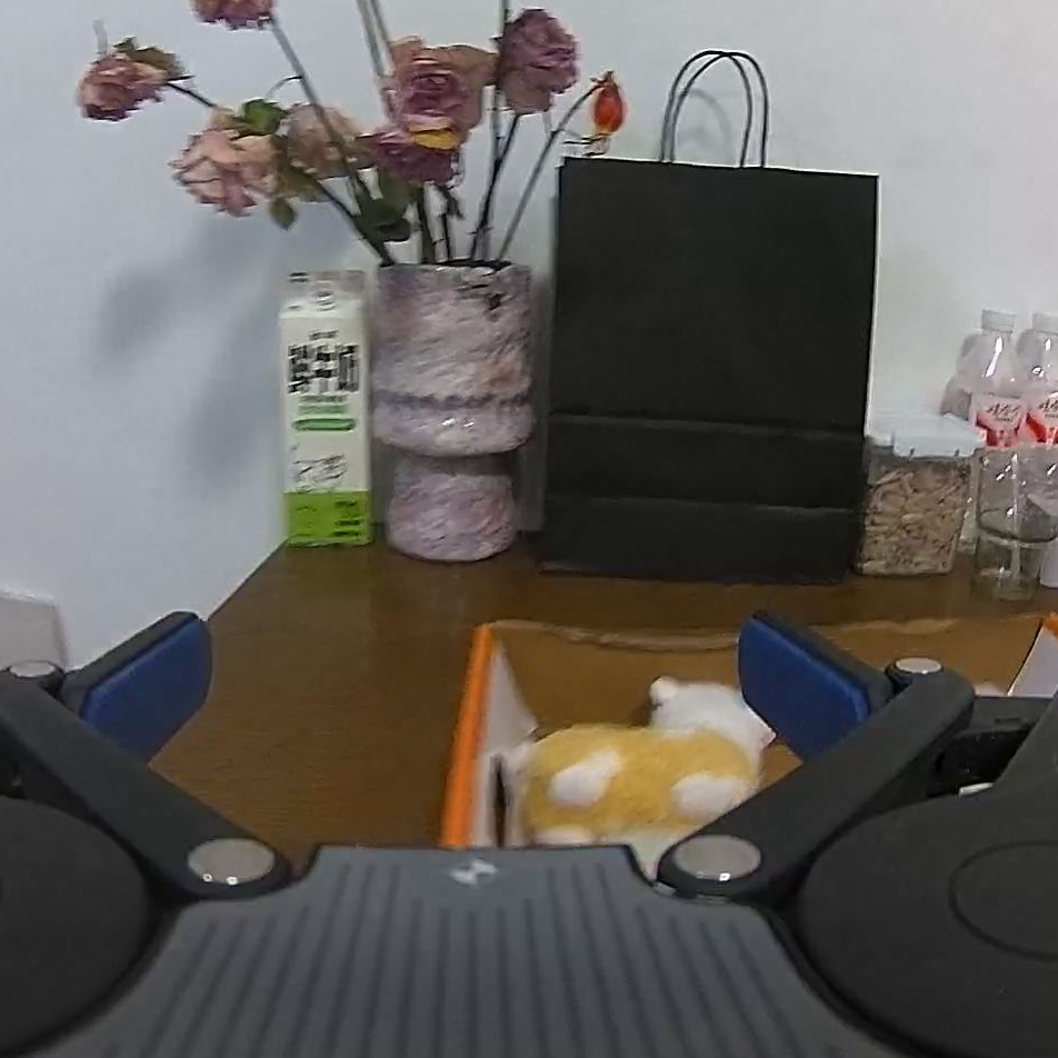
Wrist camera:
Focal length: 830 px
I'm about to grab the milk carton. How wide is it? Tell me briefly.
Approximately 7.2 centimetres.
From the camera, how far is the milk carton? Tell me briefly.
It's about 68.6 centimetres away.
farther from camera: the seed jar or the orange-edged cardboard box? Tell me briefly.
The seed jar.
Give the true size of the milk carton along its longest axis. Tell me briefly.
That's around 23.3 centimetres.
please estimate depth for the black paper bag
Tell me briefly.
Depth: 62.5 centimetres.
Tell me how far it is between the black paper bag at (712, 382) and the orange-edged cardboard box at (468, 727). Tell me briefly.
It comes to 39.0 centimetres.
